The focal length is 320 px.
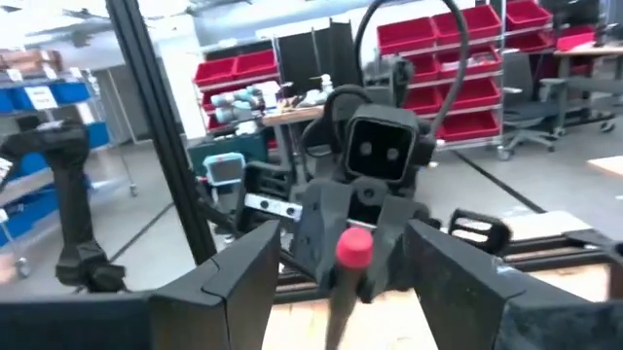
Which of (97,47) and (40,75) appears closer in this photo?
(40,75)

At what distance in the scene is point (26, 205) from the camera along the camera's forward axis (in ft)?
9.488

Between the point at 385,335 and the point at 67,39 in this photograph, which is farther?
the point at 67,39

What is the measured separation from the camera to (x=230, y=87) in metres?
3.544

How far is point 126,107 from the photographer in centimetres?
476.1

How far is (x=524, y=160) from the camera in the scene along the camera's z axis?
3098 millimetres

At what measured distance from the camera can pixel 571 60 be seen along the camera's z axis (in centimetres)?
324.9

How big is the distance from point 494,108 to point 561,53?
2.963 ft

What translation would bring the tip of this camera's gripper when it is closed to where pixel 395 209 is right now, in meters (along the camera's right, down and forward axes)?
(0.040, 0.001, 0.081)

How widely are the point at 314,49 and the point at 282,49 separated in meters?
0.395

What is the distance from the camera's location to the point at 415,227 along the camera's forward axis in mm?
99

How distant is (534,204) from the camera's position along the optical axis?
2.327 metres

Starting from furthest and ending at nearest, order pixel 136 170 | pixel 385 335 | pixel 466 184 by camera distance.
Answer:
1. pixel 136 170
2. pixel 466 184
3. pixel 385 335

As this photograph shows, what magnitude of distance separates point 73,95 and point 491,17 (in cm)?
427.9

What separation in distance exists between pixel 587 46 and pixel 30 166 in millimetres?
5515

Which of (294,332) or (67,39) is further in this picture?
(67,39)

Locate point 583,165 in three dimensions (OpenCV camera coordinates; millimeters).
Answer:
(2394, -98, 2754)

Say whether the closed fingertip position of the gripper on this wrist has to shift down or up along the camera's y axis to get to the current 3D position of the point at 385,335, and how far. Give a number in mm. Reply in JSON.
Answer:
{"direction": "down", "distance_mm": 233}

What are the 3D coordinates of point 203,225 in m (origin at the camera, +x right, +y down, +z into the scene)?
(-0.191, 0.085, 0.553)

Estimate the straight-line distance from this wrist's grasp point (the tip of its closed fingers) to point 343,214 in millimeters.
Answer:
82

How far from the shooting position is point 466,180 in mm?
2921

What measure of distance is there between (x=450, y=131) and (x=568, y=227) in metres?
2.900

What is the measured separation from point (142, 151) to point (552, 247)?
5.862 metres

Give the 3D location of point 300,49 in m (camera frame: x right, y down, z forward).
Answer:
(-0.146, -1.518, 3.733)

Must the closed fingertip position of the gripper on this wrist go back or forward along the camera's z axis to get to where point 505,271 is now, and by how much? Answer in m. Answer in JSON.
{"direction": "back", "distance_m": 0.040}

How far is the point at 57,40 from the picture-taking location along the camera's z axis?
147.62 inches

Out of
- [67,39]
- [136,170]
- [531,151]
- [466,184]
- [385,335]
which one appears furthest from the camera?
[136,170]
